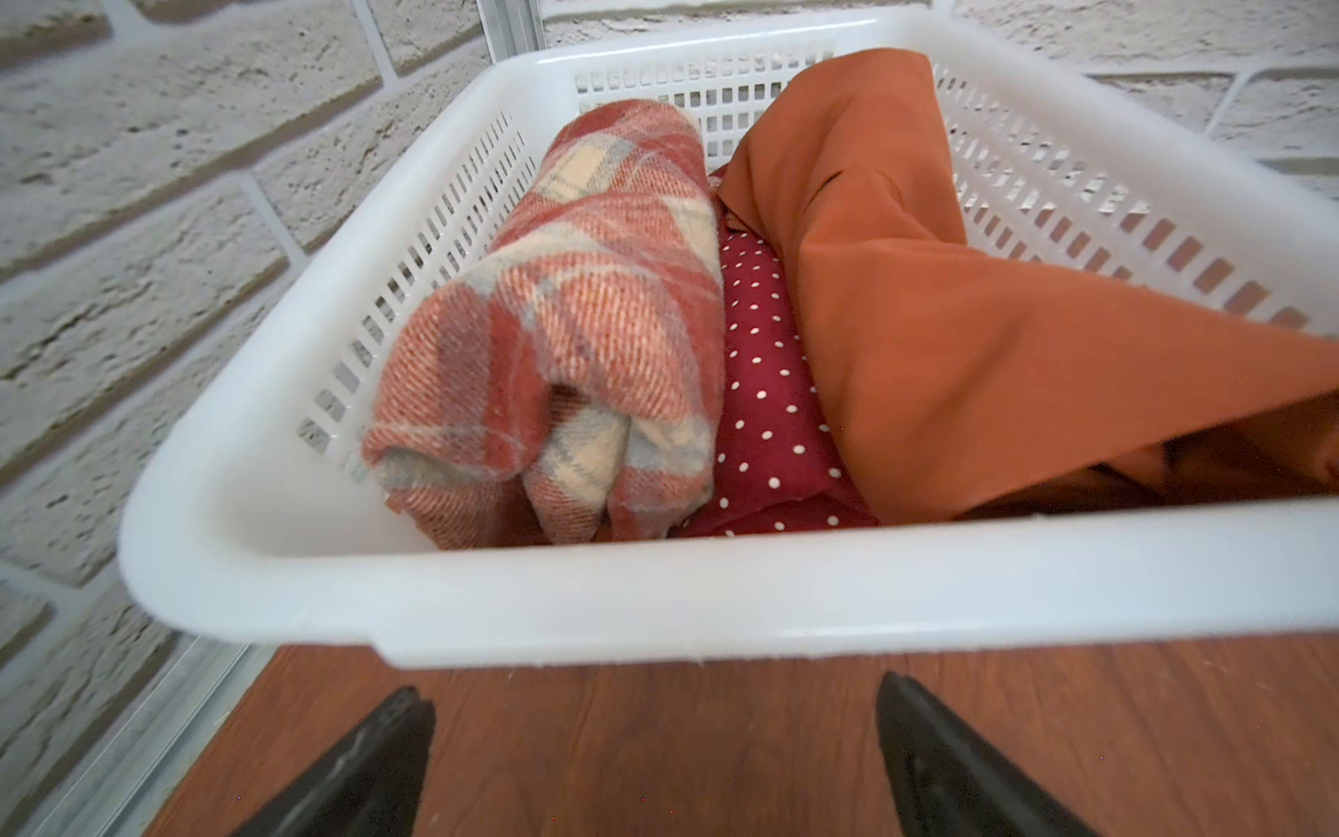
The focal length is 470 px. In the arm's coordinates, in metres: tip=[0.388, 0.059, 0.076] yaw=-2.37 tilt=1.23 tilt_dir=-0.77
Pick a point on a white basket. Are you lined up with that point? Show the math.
White basket: at (653, 602)
Going straight down, the gripper lands at: (660, 695)
Offset right in the picture ≈ 0.002 m
Offset up in the picture ≈ 0.008 m
Picture right, in the arm's axes = (cos(yaw), sin(yaw)) = (cos(-2.37), sin(-2.37)) = (-0.717, -0.697)
Picture up, in the arm's axes = (-sin(yaw), cos(yaw)) = (0.697, -0.717)
Move = offset right × picture right + offset up × picture up = 0.002 × (-0.717, -0.697) + 0.008 × (0.697, -0.717) = (0.004, -0.007) m
Target = tip + move = (0.388, 0.059) + (0.004, -0.007) = (0.392, 0.052) m
Distance to move = √(0.004² + (-0.007)²) = 0.008 m
Lined up (within 0.02 m)? 0.008 < 0.02, so yes
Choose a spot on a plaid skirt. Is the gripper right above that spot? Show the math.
Plaid skirt: at (579, 327)
Going straight down, the gripper lands at: (660, 695)
Offset right in the picture ≈ -0.014 m
Offset up in the picture ≈ 0.061 m
Picture right, in the arm's axes = (cos(yaw), sin(yaw)) = (cos(-2.37), sin(-2.37)) = (-0.717, -0.697)
Picture up, in the arm's axes = (-sin(yaw), cos(yaw)) = (0.697, -0.717)
Move = offset right × picture right + offset up × picture up = -0.014 × (-0.717, -0.697) + 0.061 × (0.697, -0.717) = (0.053, -0.034) m
Target = tip + move = (0.388, 0.059) + (0.053, -0.034) = (0.441, 0.025) m
Distance to move = √(0.053² + (-0.034)²) = 0.063 m
Lined up (within 0.02 m)? 0.063 ≥ 0.02, so no
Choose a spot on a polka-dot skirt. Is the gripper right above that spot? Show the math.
Polka-dot skirt: at (761, 378)
Going straight down, the gripper lands at: (660, 695)
Offset right in the picture ≈ 0.037 m
Offset up in the picture ≈ 0.100 m
Picture right, in the arm's axes = (cos(yaw), sin(yaw)) = (cos(-2.37), sin(-2.37)) = (-0.717, -0.697)
Picture up, in the arm's axes = (-sin(yaw), cos(yaw)) = (0.697, -0.717)
Move = offset right × picture right + offset up × picture up = 0.037 × (-0.717, -0.697) + 0.100 × (0.697, -0.717) = (0.043, -0.097) m
Target = tip + move = (0.388, 0.059) + (0.043, -0.097) = (0.431, -0.038) m
Distance to move = √(0.043² + (-0.097)²) = 0.106 m
Lined up (within 0.02 m)? 0.106 ≥ 0.02, so no
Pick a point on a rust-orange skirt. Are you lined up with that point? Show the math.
Rust-orange skirt: at (979, 327)
Going straight down, the gripper lands at: (660, 695)
Offset right in the picture ≈ 0.082 m
Offset up in the picture ≈ 0.067 m
Picture right, in the arm's axes = (cos(yaw), sin(yaw)) = (cos(-2.37), sin(-2.37)) = (-0.717, -0.697)
Picture up, in the arm's axes = (-sin(yaw), cos(yaw)) = (0.697, -0.717)
Move = offset right × picture right + offset up × picture up = 0.082 × (-0.717, -0.697) + 0.067 × (0.697, -0.717) = (-0.012, -0.105) m
Target = tip + move = (0.388, 0.059) + (-0.012, -0.105) = (0.376, -0.046) m
Distance to move = √((-0.012)² + (-0.105)²) = 0.106 m
Lined up (within 0.02 m)? 0.106 ≥ 0.02, so no
